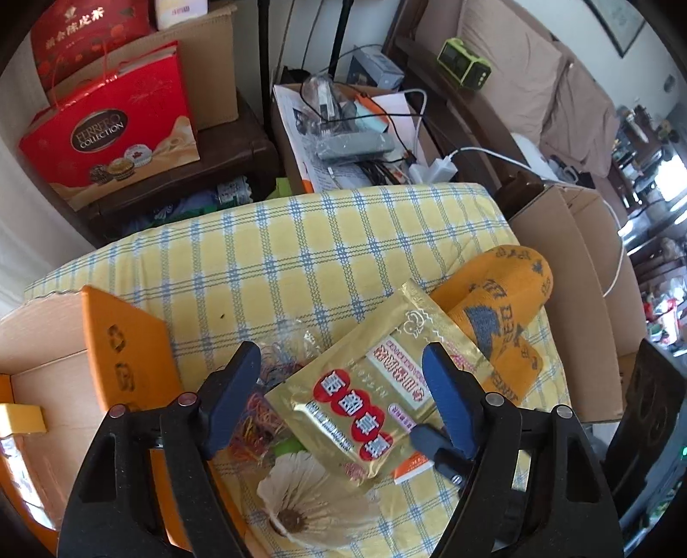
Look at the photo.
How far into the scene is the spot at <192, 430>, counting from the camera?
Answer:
Close to 5.8 centimetres.
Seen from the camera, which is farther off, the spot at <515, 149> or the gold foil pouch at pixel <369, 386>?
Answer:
The spot at <515, 149>, by depth.
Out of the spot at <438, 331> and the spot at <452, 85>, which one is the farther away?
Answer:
The spot at <452, 85>, it's more distant.
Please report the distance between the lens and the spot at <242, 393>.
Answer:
Somewhere near 8.6 centimetres.
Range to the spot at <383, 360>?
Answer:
Around 15.5 centimetres.
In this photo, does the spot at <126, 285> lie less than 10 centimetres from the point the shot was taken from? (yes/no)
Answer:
no
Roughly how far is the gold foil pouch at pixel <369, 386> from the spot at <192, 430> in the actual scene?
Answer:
Around 11.1 centimetres.
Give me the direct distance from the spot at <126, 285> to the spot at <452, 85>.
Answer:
I'd say 68.1 centimetres.
